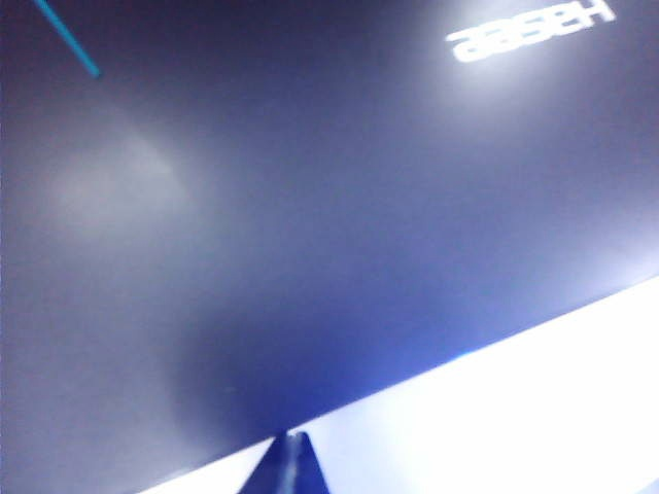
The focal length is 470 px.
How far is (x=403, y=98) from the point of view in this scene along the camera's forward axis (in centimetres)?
13.7

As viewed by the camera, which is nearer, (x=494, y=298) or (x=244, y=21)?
(x=494, y=298)

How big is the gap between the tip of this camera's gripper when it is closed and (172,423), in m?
0.03

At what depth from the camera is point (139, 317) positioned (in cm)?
11.2

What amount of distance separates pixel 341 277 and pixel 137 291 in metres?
0.05

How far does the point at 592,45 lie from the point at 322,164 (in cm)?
9.5

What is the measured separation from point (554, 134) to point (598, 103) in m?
0.02

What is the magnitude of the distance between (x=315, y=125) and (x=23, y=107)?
8.4 cm

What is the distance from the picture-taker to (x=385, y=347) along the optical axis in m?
0.11

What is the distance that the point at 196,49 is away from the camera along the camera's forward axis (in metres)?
0.14

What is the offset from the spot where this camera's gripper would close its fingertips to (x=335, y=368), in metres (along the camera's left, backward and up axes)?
(-0.009, -0.013, 0.010)

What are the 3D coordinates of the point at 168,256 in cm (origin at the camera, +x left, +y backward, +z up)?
(4.3, -11.8, -0.2)

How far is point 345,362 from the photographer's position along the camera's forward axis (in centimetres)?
10.9

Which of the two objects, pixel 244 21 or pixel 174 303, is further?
pixel 244 21

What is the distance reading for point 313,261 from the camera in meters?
0.12

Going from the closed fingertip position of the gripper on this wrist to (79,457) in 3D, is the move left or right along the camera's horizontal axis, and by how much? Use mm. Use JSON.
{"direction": "left", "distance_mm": 46}

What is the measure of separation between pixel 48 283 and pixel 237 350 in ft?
0.16

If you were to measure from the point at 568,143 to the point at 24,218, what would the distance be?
14.9cm

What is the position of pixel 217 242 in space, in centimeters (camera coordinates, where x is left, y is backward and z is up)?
(3.1, -12.0, 0.2)

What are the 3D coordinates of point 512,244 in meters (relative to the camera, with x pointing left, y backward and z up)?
(-0.045, -0.122, 0.001)

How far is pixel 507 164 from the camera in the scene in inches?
5.13

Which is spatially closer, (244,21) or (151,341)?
(151,341)

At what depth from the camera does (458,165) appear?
0.13 metres

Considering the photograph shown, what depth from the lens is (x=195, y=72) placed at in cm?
13.9
